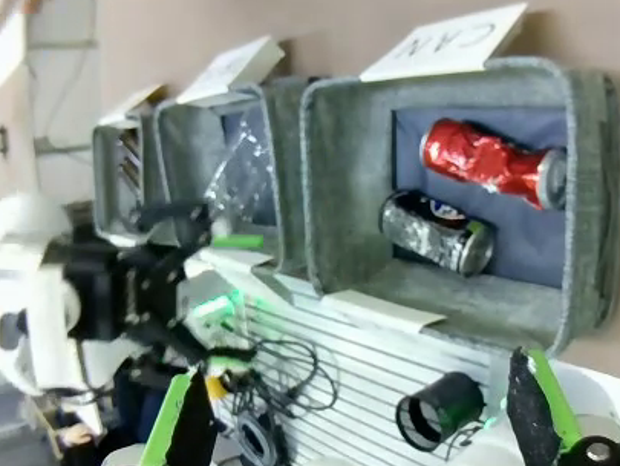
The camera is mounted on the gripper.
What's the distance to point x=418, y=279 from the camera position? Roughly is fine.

approximately 0.57 m

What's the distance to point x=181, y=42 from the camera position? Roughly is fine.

approximately 0.90 m

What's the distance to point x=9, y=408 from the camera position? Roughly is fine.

approximately 5.22 m

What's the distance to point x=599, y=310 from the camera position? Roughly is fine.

approximately 0.42 m

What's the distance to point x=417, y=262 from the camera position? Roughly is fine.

approximately 0.59 m

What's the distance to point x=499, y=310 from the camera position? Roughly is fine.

approximately 0.49 m

